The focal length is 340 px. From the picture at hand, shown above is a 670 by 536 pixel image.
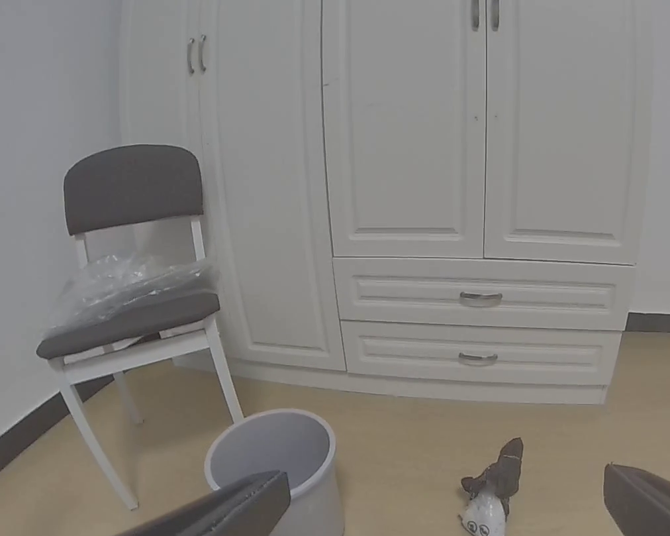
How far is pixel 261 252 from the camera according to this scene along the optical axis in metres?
1.042

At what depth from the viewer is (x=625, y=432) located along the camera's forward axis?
2.065 feet

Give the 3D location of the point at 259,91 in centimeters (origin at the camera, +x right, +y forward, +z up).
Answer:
(-22.2, 90.9, 46.9)

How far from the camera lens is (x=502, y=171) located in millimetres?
720

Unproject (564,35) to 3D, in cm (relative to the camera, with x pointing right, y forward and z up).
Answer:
(46.7, 57.8, 54.4)

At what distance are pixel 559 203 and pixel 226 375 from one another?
0.855 meters

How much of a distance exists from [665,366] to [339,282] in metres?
1.211

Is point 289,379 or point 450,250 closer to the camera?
point 450,250

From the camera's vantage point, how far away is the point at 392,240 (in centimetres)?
87.0

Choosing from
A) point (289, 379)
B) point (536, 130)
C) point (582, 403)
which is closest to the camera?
point (536, 130)

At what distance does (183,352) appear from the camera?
27.76 inches

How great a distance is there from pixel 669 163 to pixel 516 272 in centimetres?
96.9

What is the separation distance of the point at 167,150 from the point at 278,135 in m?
0.320

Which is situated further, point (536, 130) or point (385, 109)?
point (385, 109)

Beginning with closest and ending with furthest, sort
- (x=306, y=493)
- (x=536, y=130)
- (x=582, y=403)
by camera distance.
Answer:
(x=306, y=493)
(x=536, y=130)
(x=582, y=403)

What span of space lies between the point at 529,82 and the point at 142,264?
1.038m

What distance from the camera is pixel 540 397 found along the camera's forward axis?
0.825m

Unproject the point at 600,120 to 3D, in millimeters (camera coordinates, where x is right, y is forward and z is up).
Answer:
(569, 593, 356)

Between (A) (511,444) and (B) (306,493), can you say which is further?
(A) (511,444)

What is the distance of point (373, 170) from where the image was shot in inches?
33.25

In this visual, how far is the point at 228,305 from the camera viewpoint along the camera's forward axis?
3.786 ft

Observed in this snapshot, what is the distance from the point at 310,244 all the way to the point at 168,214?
0.409 metres

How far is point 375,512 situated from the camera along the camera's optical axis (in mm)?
623
